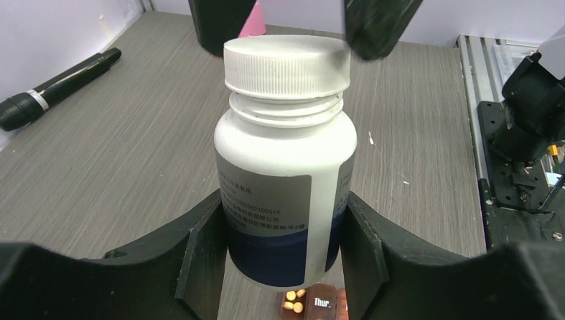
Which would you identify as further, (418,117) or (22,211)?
(418,117)

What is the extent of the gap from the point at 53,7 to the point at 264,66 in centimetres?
67.2

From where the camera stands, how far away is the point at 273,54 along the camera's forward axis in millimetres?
82

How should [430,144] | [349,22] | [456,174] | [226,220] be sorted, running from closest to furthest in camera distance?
[349,22] < [226,220] < [456,174] < [430,144]

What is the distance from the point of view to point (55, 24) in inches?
22.27

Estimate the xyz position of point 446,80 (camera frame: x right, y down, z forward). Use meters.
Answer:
(0.299, -0.144, 0.556)

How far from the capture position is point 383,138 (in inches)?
18.77

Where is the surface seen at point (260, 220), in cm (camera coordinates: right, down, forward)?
(-0.7, 2.0, 10.4)

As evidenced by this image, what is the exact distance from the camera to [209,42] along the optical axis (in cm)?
12.5

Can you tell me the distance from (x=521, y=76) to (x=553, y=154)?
0.542ft

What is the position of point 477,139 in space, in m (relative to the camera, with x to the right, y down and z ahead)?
(0.299, -0.032, 0.467)

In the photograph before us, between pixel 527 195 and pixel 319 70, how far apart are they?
446mm

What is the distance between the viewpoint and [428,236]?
379mm

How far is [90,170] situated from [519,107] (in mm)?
584

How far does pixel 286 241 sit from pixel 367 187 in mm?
338

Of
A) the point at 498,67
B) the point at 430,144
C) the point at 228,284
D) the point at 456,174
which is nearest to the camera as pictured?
the point at 228,284

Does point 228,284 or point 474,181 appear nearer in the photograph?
point 228,284

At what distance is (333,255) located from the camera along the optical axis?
4.93 inches

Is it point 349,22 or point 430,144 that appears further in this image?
point 430,144

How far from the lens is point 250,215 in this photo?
0.343ft

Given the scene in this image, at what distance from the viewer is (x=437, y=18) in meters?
0.628

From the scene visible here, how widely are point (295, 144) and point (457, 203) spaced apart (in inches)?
15.47

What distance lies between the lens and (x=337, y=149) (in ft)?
0.312
